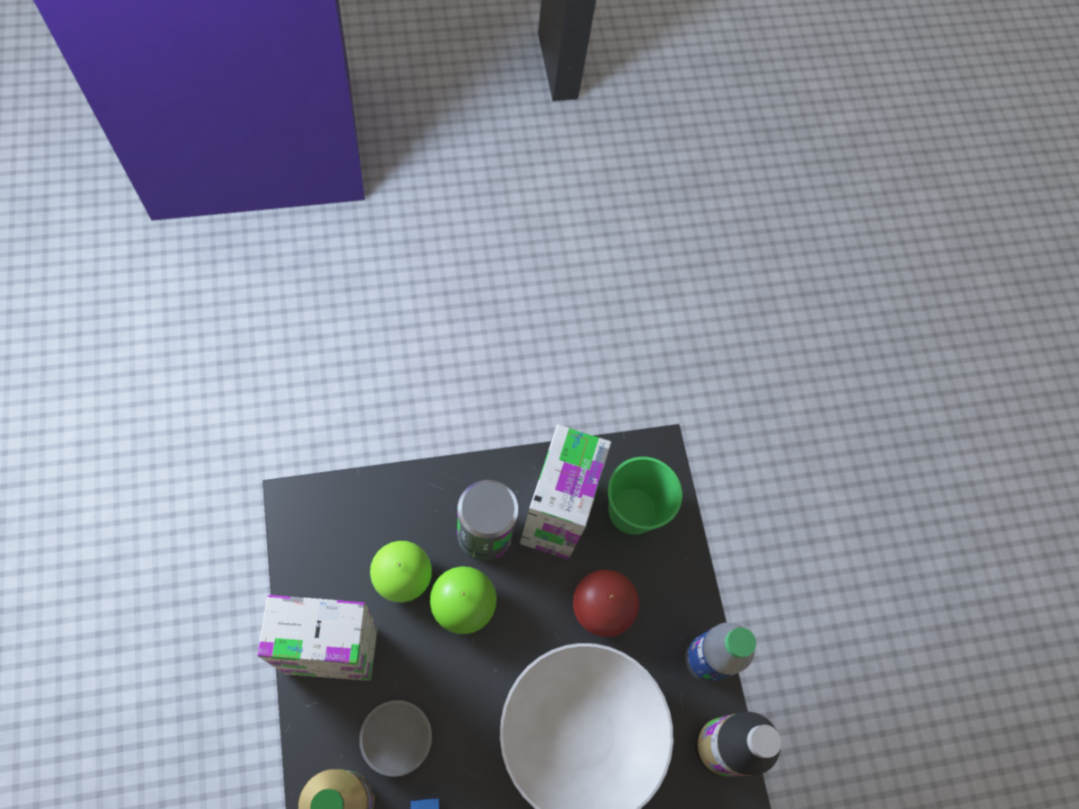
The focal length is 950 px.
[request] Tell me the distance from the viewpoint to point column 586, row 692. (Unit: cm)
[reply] 108.7 cm.
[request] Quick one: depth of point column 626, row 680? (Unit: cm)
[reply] 108.0 cm.
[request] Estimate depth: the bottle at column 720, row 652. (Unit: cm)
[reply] 100.3 cm.
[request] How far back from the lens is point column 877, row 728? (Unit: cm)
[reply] 180.6 cm.
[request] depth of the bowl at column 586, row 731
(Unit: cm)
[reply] 107.2 cm.
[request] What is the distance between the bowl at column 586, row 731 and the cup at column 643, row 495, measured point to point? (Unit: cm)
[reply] 28.8 cm.
